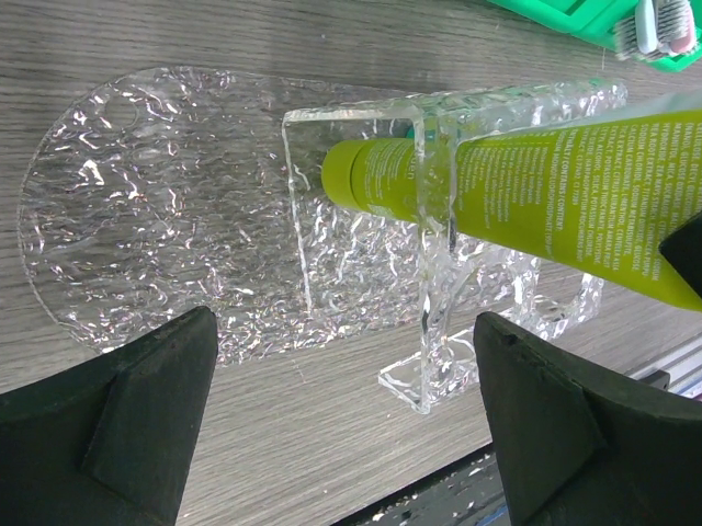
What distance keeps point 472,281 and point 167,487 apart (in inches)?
4.14

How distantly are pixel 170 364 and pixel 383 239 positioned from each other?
13.9cm

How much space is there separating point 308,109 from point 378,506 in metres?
0.23

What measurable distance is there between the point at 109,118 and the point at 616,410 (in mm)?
163

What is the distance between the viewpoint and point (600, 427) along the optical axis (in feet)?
0.24

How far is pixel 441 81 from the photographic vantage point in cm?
23.3

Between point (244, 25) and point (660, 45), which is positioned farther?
point (660, 45)

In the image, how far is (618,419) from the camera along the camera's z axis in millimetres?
70

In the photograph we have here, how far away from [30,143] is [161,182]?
0.04 meters

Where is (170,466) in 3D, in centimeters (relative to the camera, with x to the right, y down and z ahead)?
(-4.3, 4.9, 11.3)

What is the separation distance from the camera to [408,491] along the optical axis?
298 millimetres

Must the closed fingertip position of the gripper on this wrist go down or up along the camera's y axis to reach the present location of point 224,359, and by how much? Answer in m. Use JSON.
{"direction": "down", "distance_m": 0.022}

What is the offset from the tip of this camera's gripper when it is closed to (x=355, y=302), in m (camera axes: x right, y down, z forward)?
(0.005, 0.001, 0.085)

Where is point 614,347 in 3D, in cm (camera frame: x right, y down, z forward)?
(23.5, 7.6, 41.9)

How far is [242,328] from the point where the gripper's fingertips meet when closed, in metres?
0.07

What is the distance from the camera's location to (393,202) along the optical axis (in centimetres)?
15.9

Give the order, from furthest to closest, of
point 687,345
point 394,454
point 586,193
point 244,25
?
1. point 687,345
2. point 394,454
3. point 244,25
4. point 586,193

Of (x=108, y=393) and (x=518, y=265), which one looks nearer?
(x=108, y=393)

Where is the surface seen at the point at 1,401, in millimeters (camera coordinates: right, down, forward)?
(-58, 23, 78)

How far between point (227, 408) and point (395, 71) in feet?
0.56

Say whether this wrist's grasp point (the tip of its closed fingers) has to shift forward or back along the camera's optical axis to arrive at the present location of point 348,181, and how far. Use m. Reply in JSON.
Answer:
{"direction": "forward", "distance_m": 0.034}

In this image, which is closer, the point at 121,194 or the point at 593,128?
the point at 593,128

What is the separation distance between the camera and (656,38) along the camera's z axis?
0.23 metres

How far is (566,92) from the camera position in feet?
0.50

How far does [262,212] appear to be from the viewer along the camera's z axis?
0.19 meters

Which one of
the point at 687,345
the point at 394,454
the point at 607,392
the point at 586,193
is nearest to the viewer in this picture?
the point at 607,392

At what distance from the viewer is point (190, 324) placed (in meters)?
0.13
